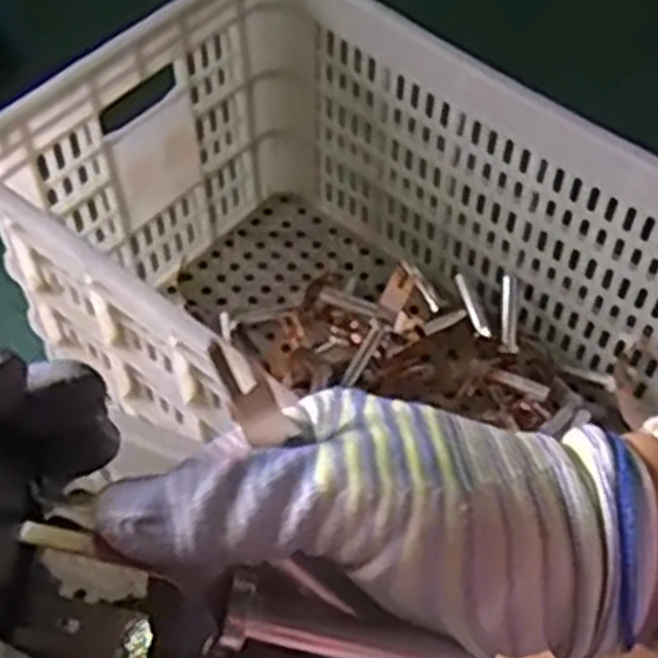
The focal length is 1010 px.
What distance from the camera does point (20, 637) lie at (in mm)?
276

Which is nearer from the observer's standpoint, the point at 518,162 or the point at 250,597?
the point at 250,597

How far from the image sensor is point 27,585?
28.7 centimetres

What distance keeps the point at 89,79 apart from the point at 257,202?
11.03 inches

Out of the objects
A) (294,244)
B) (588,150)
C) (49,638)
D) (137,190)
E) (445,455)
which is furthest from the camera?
(294,244)

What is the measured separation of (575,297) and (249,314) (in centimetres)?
30.5

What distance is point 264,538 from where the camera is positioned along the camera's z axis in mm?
242

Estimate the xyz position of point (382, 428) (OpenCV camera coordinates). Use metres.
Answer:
(0.014, 0.026, 0.261)

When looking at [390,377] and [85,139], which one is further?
[390,377]

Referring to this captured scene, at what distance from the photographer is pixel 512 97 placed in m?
0.772

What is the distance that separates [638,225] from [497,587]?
568 millimetres

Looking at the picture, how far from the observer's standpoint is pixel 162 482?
0.251 m

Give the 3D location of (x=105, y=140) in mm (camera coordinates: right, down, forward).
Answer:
(-180, -152, 830)

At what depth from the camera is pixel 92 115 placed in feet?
2.633

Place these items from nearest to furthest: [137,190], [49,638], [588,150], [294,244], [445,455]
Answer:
[445,455] → [49,638] → [588,150] → [137,190] → [294,244]

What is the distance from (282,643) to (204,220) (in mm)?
762

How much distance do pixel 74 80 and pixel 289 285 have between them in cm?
30.0

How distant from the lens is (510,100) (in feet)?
2.540

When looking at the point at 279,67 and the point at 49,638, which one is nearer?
the point at 49,638

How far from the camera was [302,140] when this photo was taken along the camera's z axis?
1018mm

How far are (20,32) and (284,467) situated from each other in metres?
1.104

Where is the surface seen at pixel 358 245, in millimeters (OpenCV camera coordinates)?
(31, -84, 1018)

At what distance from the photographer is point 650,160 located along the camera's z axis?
2.381 ft
